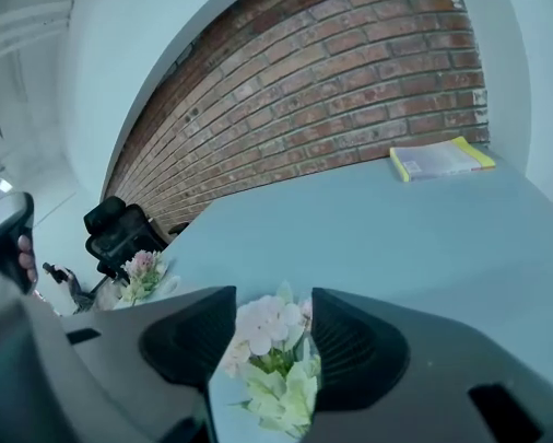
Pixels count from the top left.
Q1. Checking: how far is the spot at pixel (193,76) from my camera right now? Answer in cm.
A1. Approximately 49.3 centimetres.

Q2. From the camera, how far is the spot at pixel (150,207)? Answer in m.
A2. Approximately 1.430 metres.

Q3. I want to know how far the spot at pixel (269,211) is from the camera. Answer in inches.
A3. Approximately 20.4 inches.

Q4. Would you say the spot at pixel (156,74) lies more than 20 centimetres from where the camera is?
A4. Yes.

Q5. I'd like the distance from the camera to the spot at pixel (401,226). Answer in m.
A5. Approximately 0.255 metres.

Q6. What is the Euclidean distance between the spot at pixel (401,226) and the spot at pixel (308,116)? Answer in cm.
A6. Approximately 44.0 centimetres.

